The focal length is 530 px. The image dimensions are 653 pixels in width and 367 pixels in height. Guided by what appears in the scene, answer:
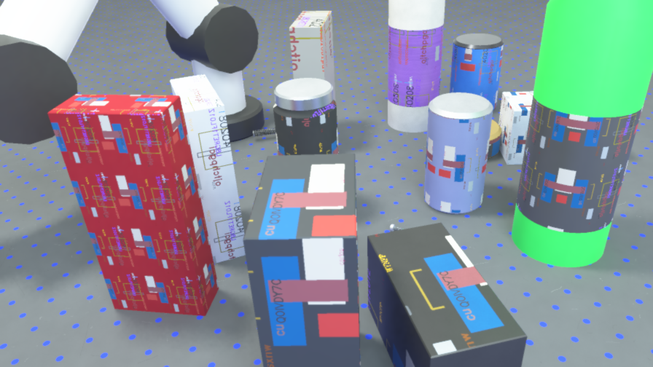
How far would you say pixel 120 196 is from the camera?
41.6cm

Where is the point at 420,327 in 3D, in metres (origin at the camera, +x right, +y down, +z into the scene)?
(0.061, 0.093, 0.341)

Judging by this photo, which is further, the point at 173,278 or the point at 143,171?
the point at 173,278

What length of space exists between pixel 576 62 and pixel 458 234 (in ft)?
0.70

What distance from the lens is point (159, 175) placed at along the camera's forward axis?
40.0cm

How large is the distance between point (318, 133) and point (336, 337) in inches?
10.22

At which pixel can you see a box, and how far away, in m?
(139, 199), 0.415 m

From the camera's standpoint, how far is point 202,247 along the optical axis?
0.46 m

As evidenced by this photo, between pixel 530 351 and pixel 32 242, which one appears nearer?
pixel 530 351

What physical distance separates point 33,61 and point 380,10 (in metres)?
1.16

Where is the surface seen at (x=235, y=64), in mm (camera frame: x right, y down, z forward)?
(-128, -168, 742)

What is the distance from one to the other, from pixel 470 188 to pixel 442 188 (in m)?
0.03

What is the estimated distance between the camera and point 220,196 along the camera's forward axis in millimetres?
502

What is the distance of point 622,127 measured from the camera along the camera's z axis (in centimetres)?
43.2

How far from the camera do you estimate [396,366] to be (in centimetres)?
40.6

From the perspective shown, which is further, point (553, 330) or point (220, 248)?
point (220, 248)

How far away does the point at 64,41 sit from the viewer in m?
0.51

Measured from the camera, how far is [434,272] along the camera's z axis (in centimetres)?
38.6

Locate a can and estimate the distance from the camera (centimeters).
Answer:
[457, 151], 54.7 centimeters
